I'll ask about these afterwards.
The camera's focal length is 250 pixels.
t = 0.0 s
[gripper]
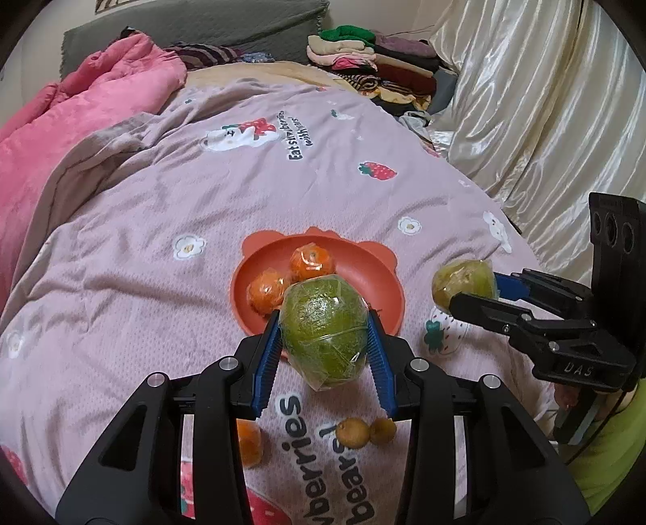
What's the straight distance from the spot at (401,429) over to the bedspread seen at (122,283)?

0.283 m.

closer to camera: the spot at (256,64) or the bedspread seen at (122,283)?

The bedspread seen at (122,283).

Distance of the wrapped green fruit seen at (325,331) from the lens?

0.097 m.

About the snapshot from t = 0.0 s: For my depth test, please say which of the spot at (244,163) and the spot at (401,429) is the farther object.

The spot at (244,163).

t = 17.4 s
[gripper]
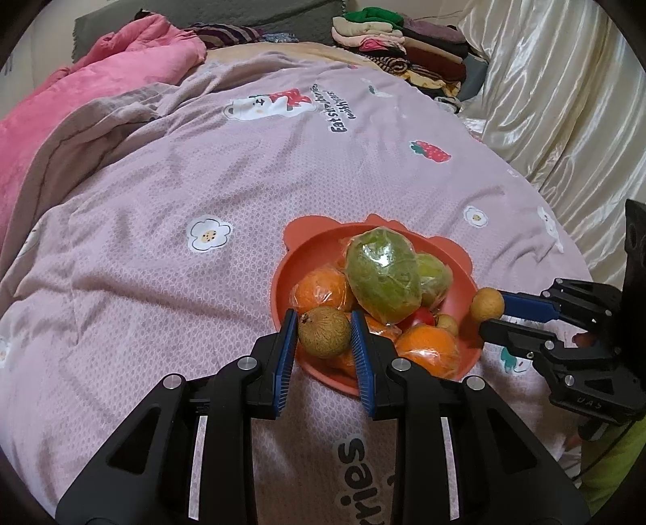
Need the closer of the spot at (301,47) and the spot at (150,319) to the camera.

The spot at (150,319).

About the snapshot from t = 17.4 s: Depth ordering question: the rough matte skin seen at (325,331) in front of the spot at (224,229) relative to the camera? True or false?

True.

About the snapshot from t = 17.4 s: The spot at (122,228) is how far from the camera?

0.150 m.

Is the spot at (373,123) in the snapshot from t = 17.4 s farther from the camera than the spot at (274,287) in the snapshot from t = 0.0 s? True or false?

True.

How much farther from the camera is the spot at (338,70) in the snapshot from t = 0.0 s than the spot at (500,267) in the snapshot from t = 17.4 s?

1.049 m.

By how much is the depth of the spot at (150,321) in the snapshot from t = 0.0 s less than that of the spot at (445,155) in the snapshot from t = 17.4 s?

0.154 m.

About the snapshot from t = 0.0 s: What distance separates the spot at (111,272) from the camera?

0.169 m.

